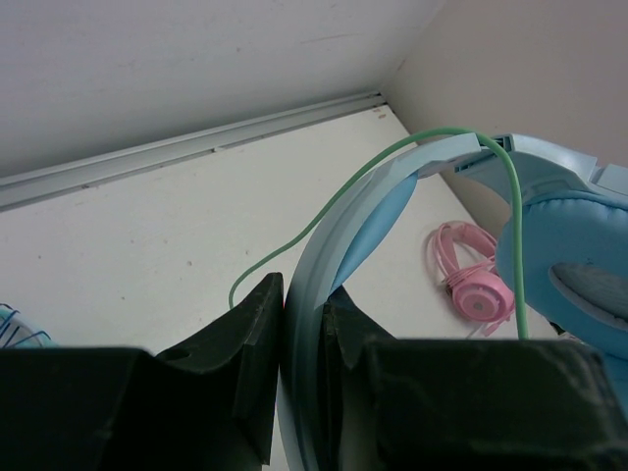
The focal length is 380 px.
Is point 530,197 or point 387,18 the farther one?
point 387,18

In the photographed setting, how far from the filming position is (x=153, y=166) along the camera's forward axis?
0.596 meters

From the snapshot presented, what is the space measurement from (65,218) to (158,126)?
0.209 m

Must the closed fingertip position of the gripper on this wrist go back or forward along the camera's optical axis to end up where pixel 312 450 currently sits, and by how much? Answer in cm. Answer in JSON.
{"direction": "back", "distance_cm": 4.0}

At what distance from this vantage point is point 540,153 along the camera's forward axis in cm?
14.7

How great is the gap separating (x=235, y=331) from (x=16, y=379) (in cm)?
5.7

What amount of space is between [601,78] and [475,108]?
0.239 m

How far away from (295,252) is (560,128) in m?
0.596

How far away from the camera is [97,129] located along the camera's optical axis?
0.545m

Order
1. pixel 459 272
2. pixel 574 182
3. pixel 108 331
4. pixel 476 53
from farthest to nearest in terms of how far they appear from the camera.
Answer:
pixel 476 53, pixel 459 272, pixel 108 331, pixel 574 182

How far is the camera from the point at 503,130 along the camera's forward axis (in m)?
0.842

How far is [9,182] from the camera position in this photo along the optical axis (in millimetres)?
498

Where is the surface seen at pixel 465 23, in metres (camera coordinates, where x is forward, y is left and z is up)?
(0.807, -0.317, 0.463)

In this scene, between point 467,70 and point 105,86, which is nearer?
point 105,86

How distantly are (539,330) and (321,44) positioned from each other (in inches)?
28.56

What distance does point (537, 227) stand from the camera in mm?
162

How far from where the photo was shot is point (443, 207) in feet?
2.835

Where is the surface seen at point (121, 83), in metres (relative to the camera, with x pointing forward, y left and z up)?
(0.506, 0.261, 0.209)

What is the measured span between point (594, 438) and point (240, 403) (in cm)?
4.9

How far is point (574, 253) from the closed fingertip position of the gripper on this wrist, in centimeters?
11.5

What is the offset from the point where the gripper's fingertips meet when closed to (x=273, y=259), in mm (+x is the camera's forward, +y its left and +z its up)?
(463, 63, -14)

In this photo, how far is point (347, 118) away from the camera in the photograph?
855 mm

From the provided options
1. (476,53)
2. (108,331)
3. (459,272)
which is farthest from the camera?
(476,53)

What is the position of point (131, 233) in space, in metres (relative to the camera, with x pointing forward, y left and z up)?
(0.530, 0.257, 0.011)

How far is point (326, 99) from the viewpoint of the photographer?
0.877 m

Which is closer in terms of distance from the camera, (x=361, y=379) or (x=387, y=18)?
(x=361, y=379)

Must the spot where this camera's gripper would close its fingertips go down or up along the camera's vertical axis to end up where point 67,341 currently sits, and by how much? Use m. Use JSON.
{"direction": "down", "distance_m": 0.102}
